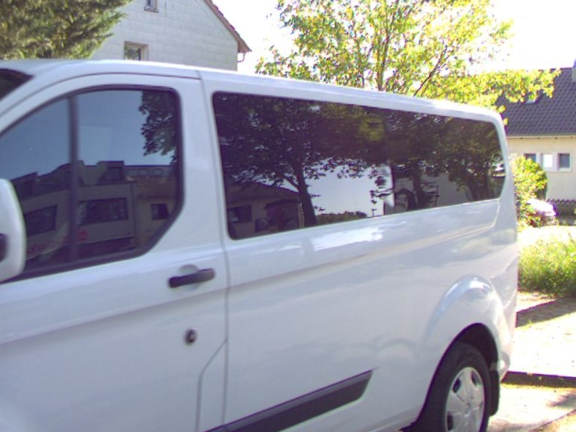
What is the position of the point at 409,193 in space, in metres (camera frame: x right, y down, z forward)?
(0.56, -0.11, 4.08)

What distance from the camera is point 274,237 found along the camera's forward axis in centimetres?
326

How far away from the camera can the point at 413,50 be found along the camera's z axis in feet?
82.8

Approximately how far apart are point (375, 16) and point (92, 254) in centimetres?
2464

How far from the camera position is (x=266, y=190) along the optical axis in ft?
10.7

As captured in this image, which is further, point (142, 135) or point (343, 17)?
point (343, 17)

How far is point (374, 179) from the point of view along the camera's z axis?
12.3 ft

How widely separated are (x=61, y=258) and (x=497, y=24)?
89.2 feet

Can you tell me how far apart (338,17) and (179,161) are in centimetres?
2402

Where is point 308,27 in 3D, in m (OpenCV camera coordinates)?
(0.58, -5.82, 26.22)

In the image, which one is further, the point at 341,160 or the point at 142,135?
the point at 341,160

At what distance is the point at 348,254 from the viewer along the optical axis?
12.1 ft

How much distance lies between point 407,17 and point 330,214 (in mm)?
22884

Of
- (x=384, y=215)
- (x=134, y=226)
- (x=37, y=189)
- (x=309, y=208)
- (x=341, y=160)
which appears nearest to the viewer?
(x=37, y=189)

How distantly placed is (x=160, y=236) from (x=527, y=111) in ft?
135

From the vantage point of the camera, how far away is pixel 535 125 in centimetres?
4049

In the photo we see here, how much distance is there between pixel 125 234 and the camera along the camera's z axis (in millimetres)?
3067

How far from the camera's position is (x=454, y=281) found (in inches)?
176

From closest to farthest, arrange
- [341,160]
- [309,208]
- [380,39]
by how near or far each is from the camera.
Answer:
1. [309,208]
2. [341,160]
3. [380,39]

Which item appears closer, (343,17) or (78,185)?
(78,185)

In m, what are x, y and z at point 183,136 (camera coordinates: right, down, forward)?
(-0.38, -0.28, 2.94)

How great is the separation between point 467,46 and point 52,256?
24082mm

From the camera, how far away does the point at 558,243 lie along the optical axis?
39.7 feet
